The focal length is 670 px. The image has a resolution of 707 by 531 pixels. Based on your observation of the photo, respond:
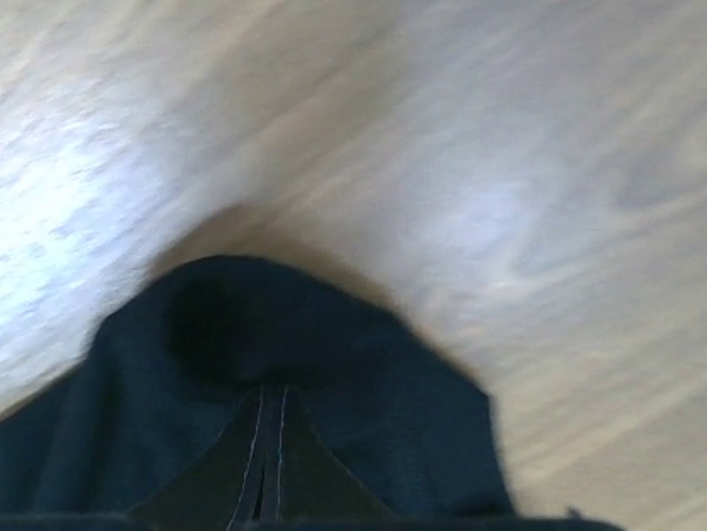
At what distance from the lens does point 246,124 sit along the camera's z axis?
0.14 meters

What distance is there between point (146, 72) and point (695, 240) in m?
0.13

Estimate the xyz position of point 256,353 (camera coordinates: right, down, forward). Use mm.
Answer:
(-23, 21, 158)

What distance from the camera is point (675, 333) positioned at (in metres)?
0.17

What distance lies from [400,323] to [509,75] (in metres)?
0.06

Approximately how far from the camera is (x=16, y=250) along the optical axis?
148 mm

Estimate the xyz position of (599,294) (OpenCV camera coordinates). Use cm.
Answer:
(5.8, 0.7, 16.3)

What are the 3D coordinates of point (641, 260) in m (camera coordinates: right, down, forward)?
(0.067, -0.001, 0.161)

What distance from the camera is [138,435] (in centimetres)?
16.4

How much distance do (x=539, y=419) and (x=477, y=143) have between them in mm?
75

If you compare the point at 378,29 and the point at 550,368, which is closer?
the point at 378,29

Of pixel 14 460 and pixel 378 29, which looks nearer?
pixel 378 29

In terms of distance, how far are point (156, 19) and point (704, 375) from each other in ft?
0.51

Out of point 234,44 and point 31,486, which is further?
point 31,486

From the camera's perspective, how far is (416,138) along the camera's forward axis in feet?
0.48

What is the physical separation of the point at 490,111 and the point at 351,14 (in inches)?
1.40

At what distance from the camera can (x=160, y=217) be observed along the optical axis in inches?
5.83

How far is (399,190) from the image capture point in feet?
0.49

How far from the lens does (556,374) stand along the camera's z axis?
170 millimetres

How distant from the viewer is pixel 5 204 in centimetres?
14.4

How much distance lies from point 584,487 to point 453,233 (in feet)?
0.28
